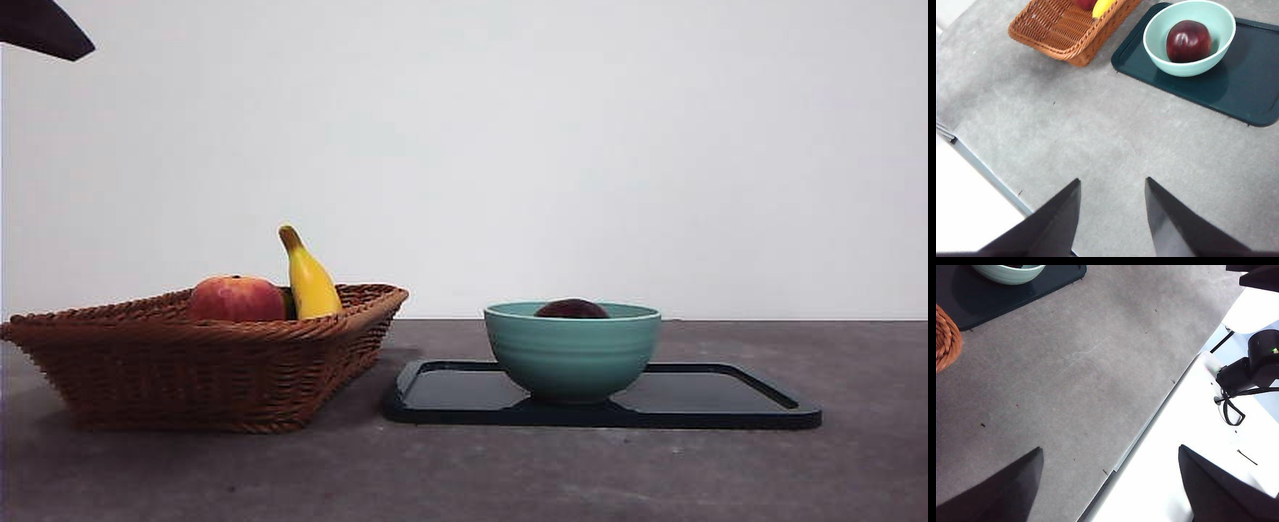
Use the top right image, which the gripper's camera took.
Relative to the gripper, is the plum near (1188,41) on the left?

nope

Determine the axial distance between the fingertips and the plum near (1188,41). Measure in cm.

about 23.9 centimeters

